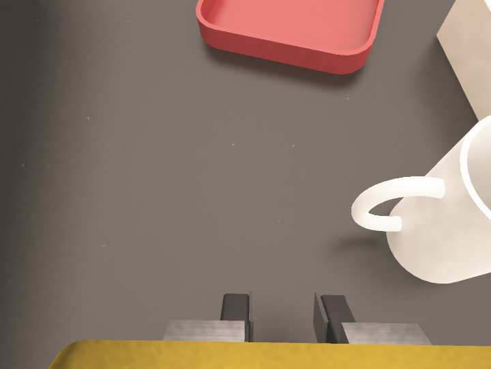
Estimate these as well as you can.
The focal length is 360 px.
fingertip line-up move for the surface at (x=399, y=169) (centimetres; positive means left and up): [-11, 0]
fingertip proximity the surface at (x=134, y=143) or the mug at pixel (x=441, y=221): mug at pixel (x=441, y=221)
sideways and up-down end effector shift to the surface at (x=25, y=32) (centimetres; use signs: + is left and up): [24, 12]
